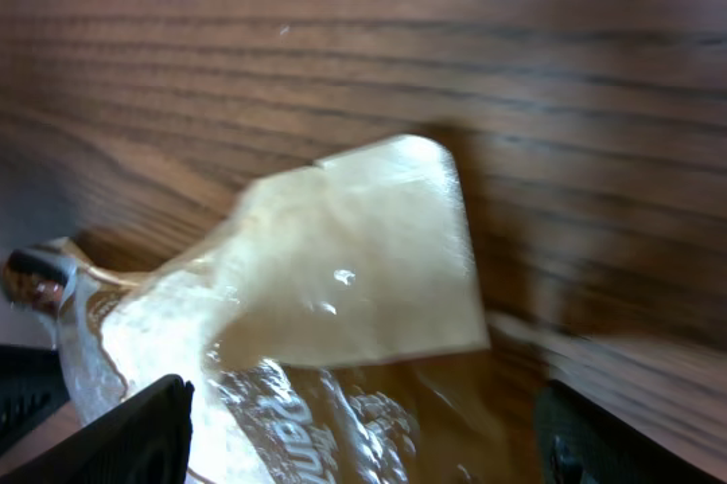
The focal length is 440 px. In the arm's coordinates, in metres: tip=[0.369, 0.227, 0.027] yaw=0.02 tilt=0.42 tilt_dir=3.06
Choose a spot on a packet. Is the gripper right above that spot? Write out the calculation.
Packet: at (313, 316)
Where the gripper would land: (417, 329)
Error right in the picture ≈ -0.030 m
Error up in the picture ≈ 0.000 m
Picture right, in the arm's axes = (cos(yaw), sin(yaw)) = (cos(0.02), sin(0.02)) = (1.000, 0.020)
Picture up, in the arm's axes = (-sin(yaw), cos(yaw)) = (-0.020, 1.000)
Move = error right × picture right + error up × picture up = -0.030 × (1.000, 0.020) + 0.000 × (-0.020, 1.000) = (-0.030, -0.001) m
New position = tip + move = (0.369, 0.227) + (-0.030, -0.001) = (0.339, 0.226) m
Distance to move = √((-0.030)² + (-0.001)²) = 0.030 m
Lined up (within 0.02 m)? 0.030 ≥ 0.02, so no
